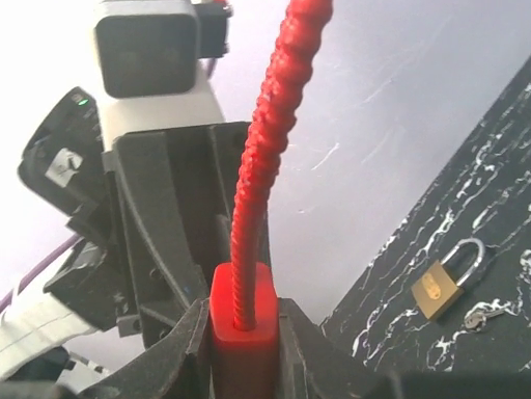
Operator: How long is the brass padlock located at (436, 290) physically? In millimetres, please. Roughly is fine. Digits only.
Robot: 100
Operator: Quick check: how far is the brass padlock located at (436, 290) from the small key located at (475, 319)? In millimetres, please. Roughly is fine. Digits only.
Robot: 63
